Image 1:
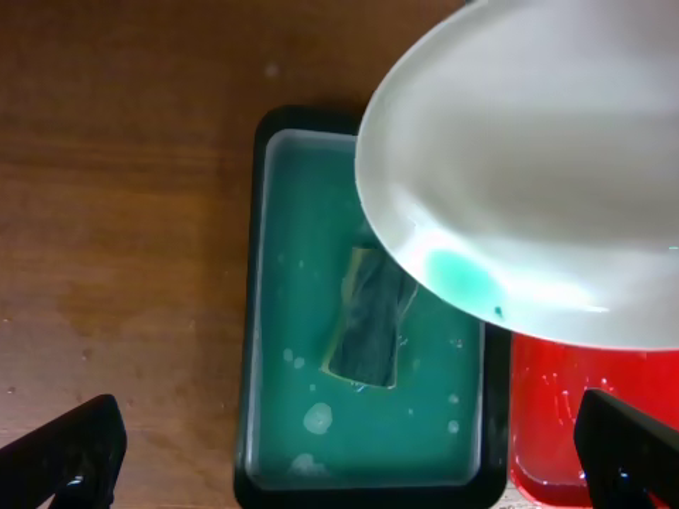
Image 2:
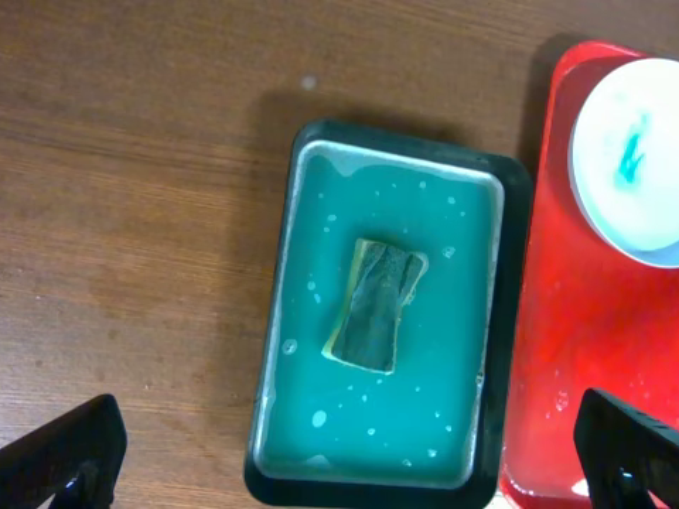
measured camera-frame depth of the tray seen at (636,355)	40.0 cm.
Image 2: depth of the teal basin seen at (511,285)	36.5 cm.
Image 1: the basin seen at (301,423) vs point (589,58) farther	The basin seen at (301,423).
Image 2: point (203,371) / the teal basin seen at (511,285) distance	24.8 cm.
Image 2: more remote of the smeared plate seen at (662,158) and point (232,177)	The smeared plate seen at (662,158).
